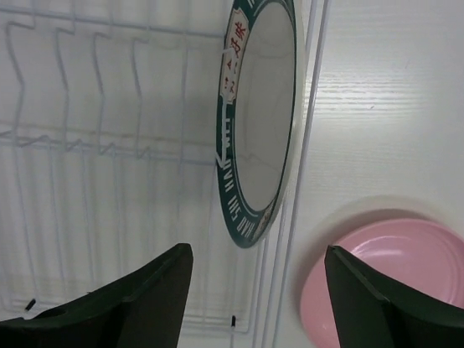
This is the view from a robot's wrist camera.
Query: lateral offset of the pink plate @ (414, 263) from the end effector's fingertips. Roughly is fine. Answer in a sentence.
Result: Centering the tool tip on the pink plate @ (414, 263) calls for a sideways translation of 175 millimeters to the right.
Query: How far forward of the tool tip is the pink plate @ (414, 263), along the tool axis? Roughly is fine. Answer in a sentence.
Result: Along the tool axis, the pink plate @ (414, 263) sits beyond the tool tip by 107 millimeters.
